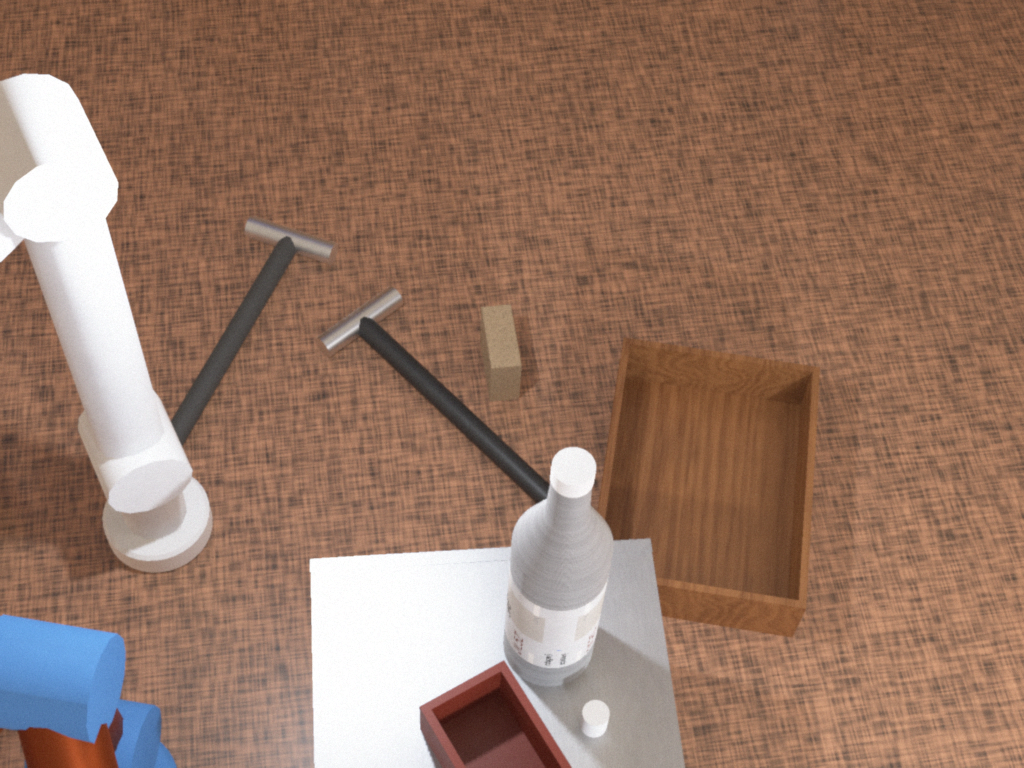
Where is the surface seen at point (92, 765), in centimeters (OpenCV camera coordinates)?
(-32.2, 29.3, 116.1)

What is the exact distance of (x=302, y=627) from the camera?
154.8 centimetres

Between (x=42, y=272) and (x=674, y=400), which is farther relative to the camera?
(x=674, y=400)

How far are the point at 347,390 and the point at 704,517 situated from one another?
42.3 centimetres

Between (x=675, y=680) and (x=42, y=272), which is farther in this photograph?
(x=675, y=680)

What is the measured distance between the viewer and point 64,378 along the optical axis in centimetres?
170.1

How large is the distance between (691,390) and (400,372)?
331 mm

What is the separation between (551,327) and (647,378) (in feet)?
0.431

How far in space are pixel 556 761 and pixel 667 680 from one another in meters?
0.139

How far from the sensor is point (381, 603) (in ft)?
4.242

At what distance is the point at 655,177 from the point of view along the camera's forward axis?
1.897m

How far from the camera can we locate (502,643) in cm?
127.7

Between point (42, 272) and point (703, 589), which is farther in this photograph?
point (703, 589)

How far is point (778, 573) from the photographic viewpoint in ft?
5.245

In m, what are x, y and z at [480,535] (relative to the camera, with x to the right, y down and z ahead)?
(-0.034, 0.162, 1.613)

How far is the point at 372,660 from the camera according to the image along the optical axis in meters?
1.264

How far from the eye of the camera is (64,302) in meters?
1.214
